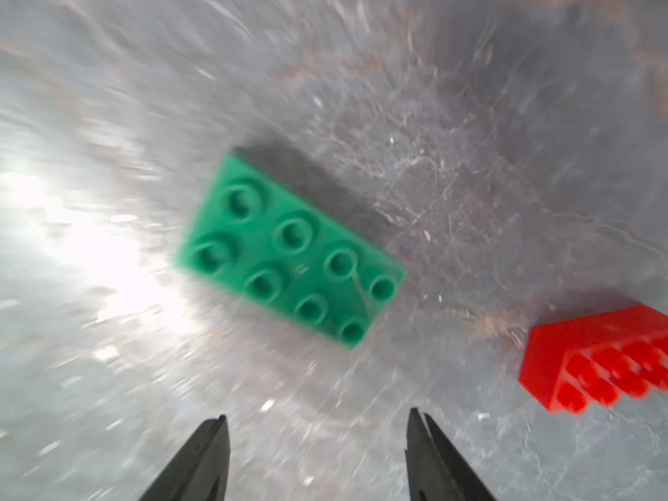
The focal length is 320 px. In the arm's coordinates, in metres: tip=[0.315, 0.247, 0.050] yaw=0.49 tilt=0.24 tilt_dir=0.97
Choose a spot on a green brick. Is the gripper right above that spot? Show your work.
Green brick: at (266, 244)
Where the gripper would land: (294, 361)
Offset right in the image ≈ -0.011 m
Offset up in the image ≈ 0.054 m
Image right, in the arm's axes = (cos(yaw), sin(yaw)) = (cos(0.49), sin(0.49)) = (0.882, 0.471)
Image up, in the arm's axes = (-sin(yaw), cos(yaw)) = (-0.471, 0.882)
Move = offset right * image right + offset up * image up = -0.011 * (0.882, 0.471) + 0.054 * (-0.471, 0.882) = (-0.035, 0.042) m
New position = tip + move = (0.315, 0.247) + (-0.035, 0.042) = (0.280, 0.289) m
Distance to move = sqrt((-0.035)^2 + 0.042^2) = 0.055 m
Lined up (within 0.02 m)? 0.055 >= 0.02, so no
